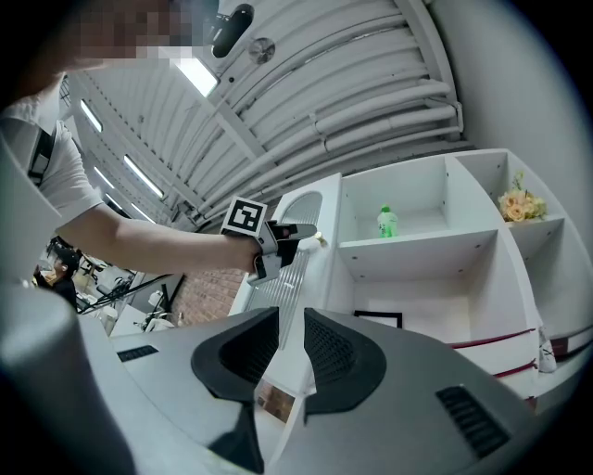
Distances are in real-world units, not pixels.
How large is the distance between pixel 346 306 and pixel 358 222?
15.84 inches

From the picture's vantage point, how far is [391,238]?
0.893 feet

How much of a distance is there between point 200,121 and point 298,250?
2056 millimetres

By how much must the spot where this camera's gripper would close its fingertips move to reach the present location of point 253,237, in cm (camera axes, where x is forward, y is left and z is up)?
(13.9, 6.7, 5.2)

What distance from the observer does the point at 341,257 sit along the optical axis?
370 millimetres

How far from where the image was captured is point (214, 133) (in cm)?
135.7

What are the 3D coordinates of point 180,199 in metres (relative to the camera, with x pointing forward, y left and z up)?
(2.711, 2.707, 0.891)

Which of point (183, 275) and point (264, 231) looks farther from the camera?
point (183, 275)

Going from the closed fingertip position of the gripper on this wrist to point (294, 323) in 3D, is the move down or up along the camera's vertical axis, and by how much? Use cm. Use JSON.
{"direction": "down", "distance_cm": 12.4}

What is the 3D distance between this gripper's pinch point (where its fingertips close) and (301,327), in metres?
0.19

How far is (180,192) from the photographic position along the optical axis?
2.20 meters

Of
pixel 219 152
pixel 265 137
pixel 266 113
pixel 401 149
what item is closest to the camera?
pixel 401 149

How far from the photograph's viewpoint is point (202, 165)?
1841 millimetres

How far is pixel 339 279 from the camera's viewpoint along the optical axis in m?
0.34

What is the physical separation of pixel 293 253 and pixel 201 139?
215.6 cm

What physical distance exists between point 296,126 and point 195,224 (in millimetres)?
2821

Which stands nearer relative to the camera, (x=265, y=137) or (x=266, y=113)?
(x=266, y=113)

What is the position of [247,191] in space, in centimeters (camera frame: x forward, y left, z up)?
(157.3, 55.6, 54.7)

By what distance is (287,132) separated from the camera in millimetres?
1256

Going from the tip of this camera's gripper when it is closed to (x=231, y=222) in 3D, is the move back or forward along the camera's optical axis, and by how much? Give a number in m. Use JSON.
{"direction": "forward", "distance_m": 0.123}

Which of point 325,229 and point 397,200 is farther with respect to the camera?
point 397,200

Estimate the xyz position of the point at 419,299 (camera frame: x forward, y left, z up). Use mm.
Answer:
(323, -382, -189)

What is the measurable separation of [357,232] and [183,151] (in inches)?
102.87

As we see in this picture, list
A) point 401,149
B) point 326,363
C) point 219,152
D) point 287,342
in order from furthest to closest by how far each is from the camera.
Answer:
point 219,152 → point 401,149 → point 287,342 → point 326,363

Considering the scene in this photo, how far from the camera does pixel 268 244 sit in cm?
24.2

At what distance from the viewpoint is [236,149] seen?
1.54m

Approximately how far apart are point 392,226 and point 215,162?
2283 millimetres
